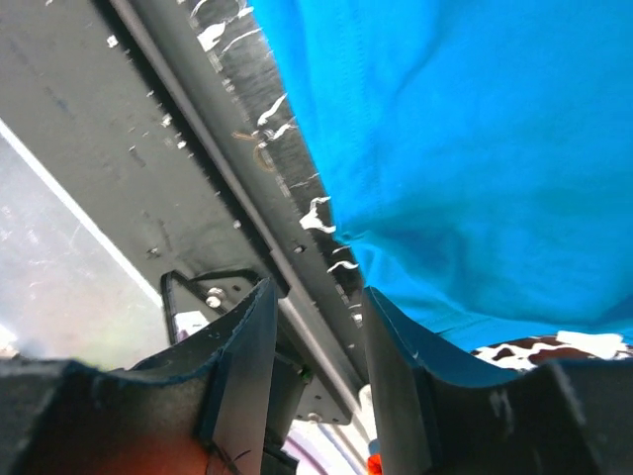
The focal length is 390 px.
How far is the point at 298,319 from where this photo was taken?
289mm

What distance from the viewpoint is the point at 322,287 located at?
10.42 inches

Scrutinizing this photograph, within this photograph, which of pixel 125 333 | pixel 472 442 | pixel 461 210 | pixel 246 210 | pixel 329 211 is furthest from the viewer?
pixel 125 333

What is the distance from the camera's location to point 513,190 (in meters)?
0.169

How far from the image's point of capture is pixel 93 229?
0.286 metres

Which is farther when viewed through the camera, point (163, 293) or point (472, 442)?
point (163, 293)

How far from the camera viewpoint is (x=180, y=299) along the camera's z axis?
0.293m

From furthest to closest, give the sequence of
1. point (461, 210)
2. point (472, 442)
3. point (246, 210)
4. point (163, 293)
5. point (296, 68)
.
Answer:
point (163, 293), point (246, 210), point (461, 210), point (296, 68), point (472, 442)

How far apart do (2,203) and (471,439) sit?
1.228 feet

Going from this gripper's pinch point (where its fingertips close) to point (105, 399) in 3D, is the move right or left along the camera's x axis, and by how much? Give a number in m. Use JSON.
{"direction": "left", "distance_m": 0.020}

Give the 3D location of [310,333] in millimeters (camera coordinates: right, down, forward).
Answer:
(-8, 71, 297)

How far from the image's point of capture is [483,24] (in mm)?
134

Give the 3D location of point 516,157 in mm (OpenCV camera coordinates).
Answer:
(81, -35, 159)

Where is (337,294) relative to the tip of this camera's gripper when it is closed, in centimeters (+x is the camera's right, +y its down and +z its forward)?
(1.4, 1.6, 11.6)

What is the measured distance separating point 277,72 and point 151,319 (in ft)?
0.903

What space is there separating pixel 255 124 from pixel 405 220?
0.089 meters

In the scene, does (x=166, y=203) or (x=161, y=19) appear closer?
(x=161, y=19)

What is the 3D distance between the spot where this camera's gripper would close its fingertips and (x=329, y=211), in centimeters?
7.6

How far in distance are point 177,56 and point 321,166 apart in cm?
8.7

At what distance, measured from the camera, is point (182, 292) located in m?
0.293

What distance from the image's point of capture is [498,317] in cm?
20.9

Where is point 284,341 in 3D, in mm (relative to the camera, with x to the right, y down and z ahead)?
(-28, 77, 298)

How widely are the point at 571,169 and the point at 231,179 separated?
6.68 inches

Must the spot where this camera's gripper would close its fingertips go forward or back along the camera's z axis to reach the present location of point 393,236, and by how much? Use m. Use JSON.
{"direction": "forward", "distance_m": 0.048}

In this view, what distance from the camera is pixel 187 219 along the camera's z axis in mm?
252

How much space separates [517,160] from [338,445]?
36.4cm

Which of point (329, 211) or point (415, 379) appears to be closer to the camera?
point (415, 379)
